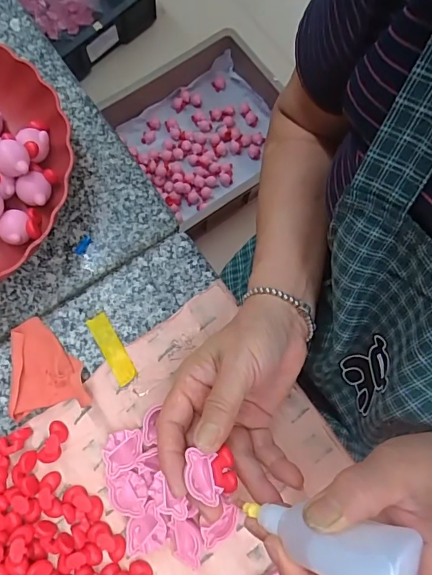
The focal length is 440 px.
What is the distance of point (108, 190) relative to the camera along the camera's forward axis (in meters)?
0.399

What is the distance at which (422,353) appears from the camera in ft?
0.859

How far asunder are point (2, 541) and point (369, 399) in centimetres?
28.4

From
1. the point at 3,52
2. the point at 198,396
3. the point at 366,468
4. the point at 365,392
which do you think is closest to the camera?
the point at 366,468

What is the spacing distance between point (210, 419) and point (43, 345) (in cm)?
15.5

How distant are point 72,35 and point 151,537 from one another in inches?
58.78

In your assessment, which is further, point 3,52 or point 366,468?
point 3,52

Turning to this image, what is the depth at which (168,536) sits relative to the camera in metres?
0.309

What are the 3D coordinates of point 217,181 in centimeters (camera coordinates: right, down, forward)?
(-0.7, -28.9, 122.0)

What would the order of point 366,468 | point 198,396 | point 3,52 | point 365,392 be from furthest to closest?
point 3,52, point 365,392, point 198,396, point 366,468

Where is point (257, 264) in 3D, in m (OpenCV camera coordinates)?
(0.030, -0.017, 0.346)

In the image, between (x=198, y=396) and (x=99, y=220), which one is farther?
(x=99, y=220)

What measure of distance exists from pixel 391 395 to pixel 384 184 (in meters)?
0.133

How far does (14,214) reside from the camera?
35.7 cm

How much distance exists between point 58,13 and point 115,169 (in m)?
1.256

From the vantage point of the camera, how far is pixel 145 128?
1266mm

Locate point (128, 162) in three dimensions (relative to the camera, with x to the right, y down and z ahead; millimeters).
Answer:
(-84, -115, 407)

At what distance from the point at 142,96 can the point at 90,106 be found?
34.00 inches

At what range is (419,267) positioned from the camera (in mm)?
259

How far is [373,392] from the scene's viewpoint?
321mm

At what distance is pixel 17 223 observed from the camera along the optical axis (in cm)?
35.5

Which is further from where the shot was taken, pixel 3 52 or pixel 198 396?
pixel 3 52

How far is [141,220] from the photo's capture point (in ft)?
1.294
